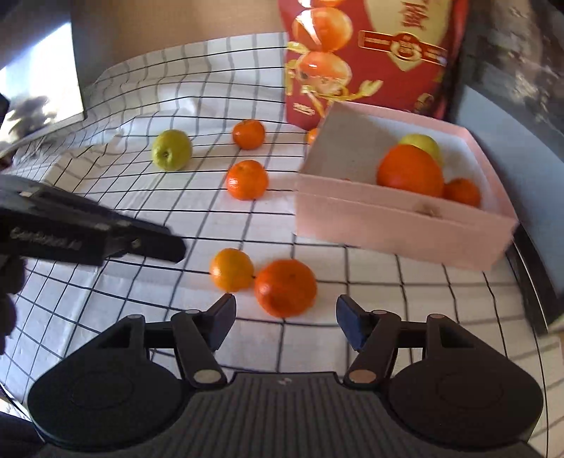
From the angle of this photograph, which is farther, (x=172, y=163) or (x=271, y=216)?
(x=172, y=163)

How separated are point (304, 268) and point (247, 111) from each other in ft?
1.103

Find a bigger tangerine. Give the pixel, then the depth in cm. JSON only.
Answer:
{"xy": [285, 287], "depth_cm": 16.8}

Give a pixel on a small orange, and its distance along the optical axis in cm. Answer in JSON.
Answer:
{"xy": [231, 269], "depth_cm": 18.9}

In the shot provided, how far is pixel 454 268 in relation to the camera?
206 millimetres

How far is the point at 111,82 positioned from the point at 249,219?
0.489m

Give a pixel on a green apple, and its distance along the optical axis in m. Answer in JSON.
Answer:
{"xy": [172, 150], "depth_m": 0.298}

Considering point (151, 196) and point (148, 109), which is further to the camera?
point (148, 109)

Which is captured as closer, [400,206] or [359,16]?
[400,206]

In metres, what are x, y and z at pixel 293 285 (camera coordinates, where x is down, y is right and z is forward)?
(0.032, 0.006, 0.169)

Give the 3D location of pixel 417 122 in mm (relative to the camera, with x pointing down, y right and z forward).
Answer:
(-154, 178, 297)

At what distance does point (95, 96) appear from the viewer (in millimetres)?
394

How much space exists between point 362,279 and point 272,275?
0.080m

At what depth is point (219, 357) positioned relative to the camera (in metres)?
0.168

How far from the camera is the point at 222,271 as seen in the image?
7.43 inches

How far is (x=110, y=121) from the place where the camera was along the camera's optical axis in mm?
421

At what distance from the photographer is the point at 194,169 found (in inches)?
13.18

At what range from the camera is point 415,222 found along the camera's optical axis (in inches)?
7.46

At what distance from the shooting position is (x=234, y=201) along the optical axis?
282 mm

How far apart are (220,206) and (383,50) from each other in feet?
0.943

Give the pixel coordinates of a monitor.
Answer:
(35, 88)

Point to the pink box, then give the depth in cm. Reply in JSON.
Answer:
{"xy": [387, 225], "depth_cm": 20.1}
